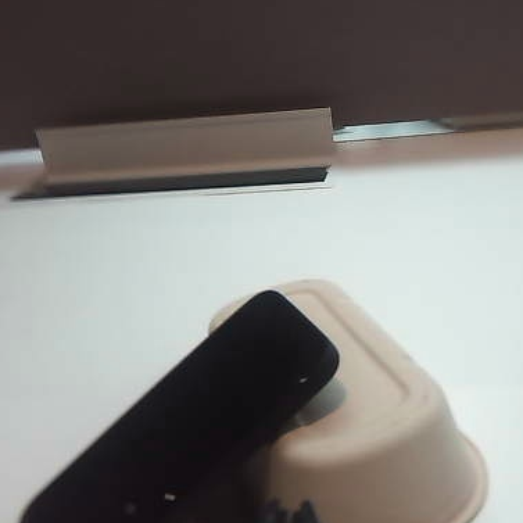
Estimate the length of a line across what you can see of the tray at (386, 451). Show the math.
True span ~ 8.8 cm
Edges: (272, 497), (417, 364)
Span in pixels = sqrt((417 - 272)**2 + (497 - 364)**2) = 197 px
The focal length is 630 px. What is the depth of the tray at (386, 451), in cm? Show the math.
Depth = focal length * true span / span in pixels = 630 * 8.8 / 197 = 28.1 cm
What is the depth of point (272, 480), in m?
0.266
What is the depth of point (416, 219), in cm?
57.1
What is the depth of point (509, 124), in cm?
76.6
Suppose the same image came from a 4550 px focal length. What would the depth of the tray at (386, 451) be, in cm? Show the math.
Depth = focal length * true span / span in pixels = 4550 * 8.8 / 197 = 203.2 cm
